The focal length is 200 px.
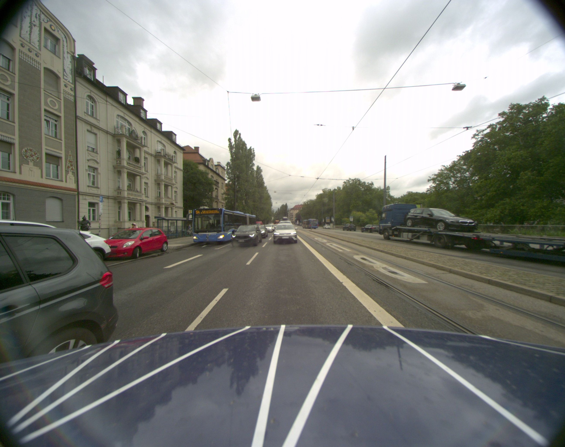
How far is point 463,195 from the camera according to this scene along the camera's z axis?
51563mm

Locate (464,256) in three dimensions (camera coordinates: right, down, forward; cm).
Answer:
(862, 146, 946)

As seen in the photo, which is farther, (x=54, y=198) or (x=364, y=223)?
(x=364, y=223)

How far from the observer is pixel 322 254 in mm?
10202

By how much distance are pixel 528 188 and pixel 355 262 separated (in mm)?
43212

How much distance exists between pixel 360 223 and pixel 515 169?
94.9 feet

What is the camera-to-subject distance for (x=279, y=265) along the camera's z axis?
25.7 feet

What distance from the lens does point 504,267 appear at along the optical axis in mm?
7218

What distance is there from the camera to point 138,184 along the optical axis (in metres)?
27.9

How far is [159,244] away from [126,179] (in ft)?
60.4

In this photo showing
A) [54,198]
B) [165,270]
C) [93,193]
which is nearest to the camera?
[165,270]

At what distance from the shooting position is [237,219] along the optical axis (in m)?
23.0

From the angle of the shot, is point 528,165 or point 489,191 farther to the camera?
point 489,191

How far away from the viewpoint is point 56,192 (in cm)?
1775

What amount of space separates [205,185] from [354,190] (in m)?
51.8

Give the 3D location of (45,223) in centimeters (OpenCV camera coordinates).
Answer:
(-2046, -16, 1707)

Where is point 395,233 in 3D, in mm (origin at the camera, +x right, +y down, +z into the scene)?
(8944, 626, 15864)

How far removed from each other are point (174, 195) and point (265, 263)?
108 feet

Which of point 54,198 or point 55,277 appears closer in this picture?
point 55,277

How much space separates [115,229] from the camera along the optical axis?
924 inches

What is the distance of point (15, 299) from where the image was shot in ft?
4.98

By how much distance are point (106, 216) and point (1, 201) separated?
26.4 feet

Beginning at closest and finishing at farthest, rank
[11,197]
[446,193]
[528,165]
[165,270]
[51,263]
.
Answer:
[51,263] → [165,270] → [11,197] → [528,165] → [446,193]
